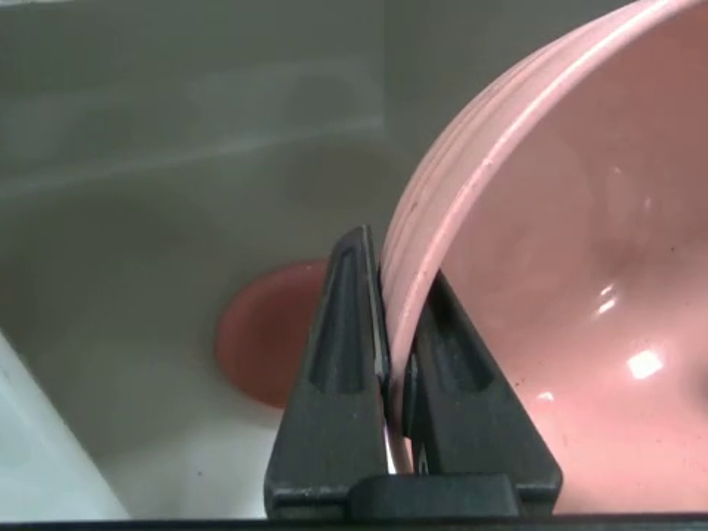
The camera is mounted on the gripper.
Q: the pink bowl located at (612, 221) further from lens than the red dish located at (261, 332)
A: nope
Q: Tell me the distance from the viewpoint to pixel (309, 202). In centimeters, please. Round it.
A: 55 centimeters
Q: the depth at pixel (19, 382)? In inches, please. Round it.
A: 6 inches
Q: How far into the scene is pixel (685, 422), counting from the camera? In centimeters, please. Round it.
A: 16 centimeters
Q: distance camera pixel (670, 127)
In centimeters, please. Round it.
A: 14 centimeters
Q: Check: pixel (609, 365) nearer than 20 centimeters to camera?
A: yep
